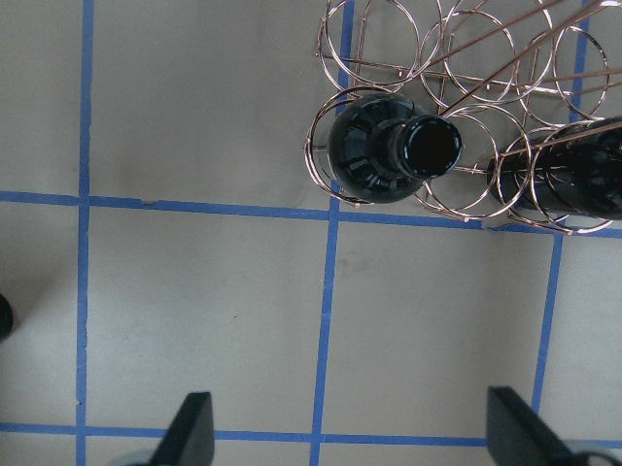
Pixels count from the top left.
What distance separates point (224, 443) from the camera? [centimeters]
Close to 47.5 centimeters.

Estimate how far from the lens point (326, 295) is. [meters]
Maybe 0.462 meters.

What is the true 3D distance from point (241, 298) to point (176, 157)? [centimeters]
I'd say 15.4 centimeters.

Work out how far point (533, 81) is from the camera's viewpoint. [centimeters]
Approximately 44.6 centimeters.

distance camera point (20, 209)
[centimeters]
Roughly 43.3 centimeters from the viewpoint.

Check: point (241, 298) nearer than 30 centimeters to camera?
no

